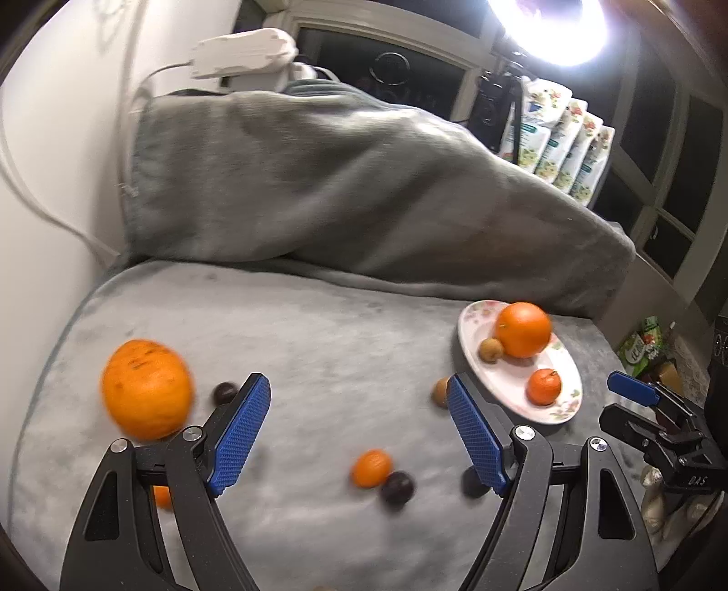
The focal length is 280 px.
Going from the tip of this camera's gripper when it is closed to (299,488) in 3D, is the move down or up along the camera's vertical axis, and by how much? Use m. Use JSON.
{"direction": "down", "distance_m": 0.089}

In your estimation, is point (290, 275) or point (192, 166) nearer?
point (192, 166)

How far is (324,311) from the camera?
11.38 inches

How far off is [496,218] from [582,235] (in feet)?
0.617

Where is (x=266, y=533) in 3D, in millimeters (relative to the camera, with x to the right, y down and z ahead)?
(-56, 143, 121)

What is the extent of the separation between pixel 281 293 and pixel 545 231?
1.171 ft

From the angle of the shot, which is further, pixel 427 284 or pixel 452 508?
pixel 427 284

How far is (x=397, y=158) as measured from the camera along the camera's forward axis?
25.1 cm

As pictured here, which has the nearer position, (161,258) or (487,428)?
(487,428)

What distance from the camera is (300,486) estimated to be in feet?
0.506

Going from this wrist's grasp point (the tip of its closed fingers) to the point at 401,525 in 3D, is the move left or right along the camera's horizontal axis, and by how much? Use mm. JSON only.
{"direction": "right", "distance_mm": 29}

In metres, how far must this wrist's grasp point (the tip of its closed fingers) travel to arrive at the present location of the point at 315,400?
0.096

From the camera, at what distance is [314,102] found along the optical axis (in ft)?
0.672

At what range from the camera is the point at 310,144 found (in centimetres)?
22.7

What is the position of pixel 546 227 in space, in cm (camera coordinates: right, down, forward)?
(26.0, -10.4, 31.5)

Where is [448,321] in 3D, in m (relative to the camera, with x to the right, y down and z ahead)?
(0.109, 0.023, 0.326)

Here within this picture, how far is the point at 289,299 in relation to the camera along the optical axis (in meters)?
0.289

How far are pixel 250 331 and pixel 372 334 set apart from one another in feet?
0.393

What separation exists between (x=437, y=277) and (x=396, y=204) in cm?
12.0

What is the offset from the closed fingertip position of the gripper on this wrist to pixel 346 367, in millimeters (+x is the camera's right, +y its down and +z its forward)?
(-10, 22, 112)

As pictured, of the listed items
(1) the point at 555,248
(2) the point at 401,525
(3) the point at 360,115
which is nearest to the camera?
(2) the point at 401,525

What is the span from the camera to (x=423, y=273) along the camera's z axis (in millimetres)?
352

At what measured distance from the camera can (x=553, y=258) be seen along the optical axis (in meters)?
0.351

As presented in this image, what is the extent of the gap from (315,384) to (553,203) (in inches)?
14.49

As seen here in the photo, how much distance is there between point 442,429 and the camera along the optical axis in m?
0.212

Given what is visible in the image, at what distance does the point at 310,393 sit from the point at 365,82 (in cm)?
139.6

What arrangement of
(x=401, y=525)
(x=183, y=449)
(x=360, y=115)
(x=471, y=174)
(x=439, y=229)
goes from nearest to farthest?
(x=183, y=449) < (x=401, y=525) < (x=360, y=115) < (x=471, y=174) < (x=439, y=229)
